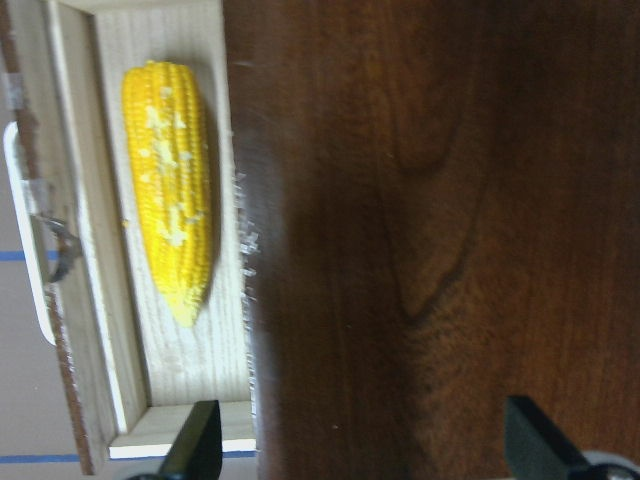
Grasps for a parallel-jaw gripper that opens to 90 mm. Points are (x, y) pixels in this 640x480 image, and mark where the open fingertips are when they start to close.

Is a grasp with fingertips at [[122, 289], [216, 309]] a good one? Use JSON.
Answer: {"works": false, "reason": "off_balance"}

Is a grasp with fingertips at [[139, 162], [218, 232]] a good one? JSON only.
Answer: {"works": false, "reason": "too_narrow"}

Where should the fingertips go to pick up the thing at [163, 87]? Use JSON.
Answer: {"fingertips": [[132, 205], [228, 196]]}

